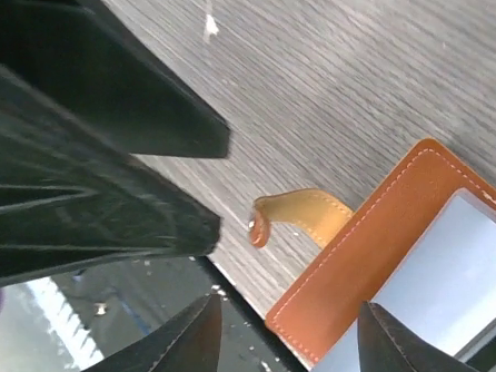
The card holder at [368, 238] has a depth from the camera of 18.6 cm.
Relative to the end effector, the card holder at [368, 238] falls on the right.
